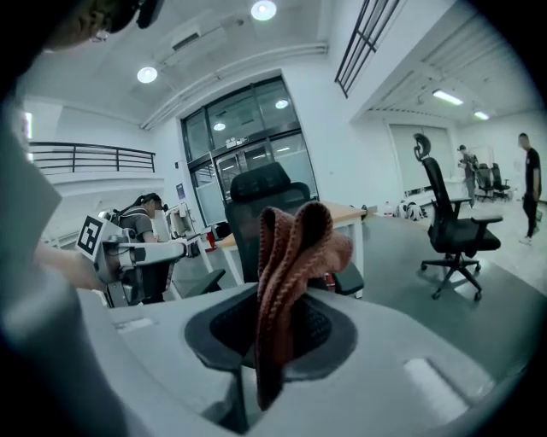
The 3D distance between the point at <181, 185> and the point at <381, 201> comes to 5.5 metres.
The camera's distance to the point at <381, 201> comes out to 2.7 metres.
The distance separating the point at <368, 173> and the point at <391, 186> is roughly 0.8 metres.
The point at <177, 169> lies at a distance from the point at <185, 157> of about 0.5 metres.
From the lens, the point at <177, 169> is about 3.2 metres away.
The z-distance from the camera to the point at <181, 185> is 3.3 metres.
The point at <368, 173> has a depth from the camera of 2.7 metres.
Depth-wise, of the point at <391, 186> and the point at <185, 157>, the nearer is the point at <391, 186>.
